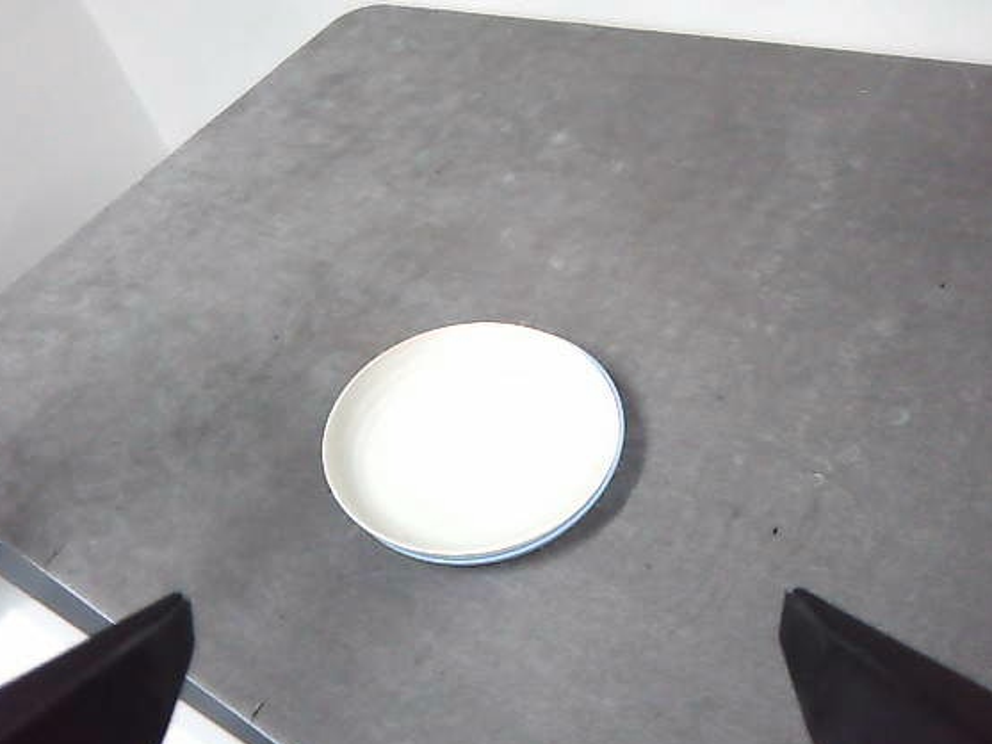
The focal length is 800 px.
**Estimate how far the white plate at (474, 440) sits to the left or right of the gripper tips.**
left 0.8 centimeters

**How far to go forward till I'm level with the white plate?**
41.8 centimeters

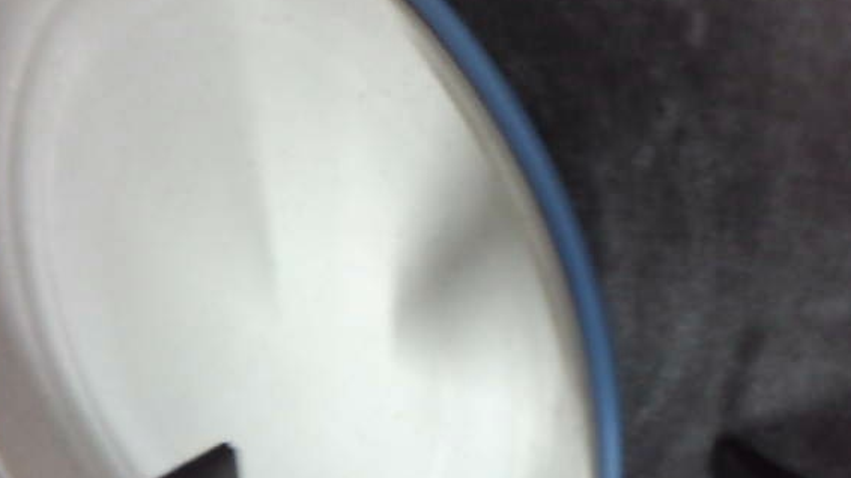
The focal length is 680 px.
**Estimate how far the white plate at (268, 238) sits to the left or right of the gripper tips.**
left 5.0 centimeters

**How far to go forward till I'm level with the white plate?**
5.1 centimeters

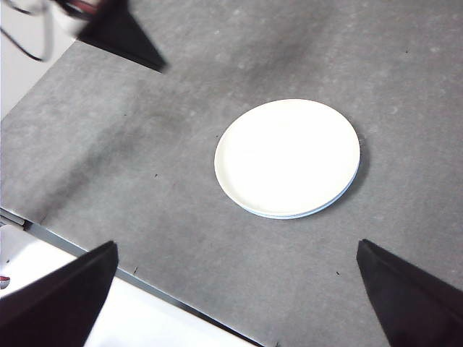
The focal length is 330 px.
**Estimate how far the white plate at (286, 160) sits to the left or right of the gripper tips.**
right 7.3 centimeters

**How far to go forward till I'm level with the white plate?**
35.2 centimeters

